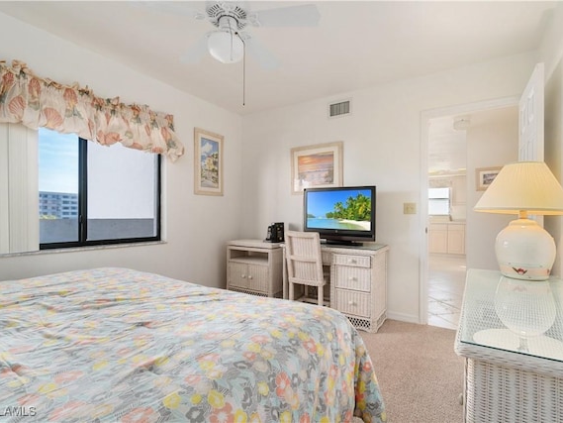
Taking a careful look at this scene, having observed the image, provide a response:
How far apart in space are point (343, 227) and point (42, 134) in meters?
2.84

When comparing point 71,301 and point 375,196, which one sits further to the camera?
point 375,196

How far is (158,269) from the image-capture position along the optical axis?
119 inches

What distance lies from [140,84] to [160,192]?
1.10m

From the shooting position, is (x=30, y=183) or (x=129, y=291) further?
(x=30, y=183)

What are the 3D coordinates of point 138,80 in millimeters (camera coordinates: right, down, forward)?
(-1430, -1302, 2867)

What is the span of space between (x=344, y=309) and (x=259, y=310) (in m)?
1.88

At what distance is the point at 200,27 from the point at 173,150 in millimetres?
1283

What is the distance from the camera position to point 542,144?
1.77 m

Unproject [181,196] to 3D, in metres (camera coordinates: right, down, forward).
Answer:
(-1.14, -0.17, 3.27)

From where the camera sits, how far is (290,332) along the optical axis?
103cm

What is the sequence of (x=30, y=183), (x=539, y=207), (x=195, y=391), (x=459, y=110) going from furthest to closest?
(x=459, y=110)
(x=30, y=183)
(x=539, y=207)
(x=195, y=391)

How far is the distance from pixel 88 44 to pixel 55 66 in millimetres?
326

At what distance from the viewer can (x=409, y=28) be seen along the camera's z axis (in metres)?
2.15

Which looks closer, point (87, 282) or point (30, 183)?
point (87, 282)

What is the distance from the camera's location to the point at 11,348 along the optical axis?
908 mm

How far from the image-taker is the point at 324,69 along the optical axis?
280 centimetres

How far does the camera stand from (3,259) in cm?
202

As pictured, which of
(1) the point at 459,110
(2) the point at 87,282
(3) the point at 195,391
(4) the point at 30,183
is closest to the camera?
(3) the point at 195,391

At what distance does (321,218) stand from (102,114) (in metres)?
2.35

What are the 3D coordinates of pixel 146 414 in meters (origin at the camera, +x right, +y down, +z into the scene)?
(-0.28, 0.43, 0.60)

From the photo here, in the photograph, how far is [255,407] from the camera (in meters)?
0.75

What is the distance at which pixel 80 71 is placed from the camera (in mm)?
2441
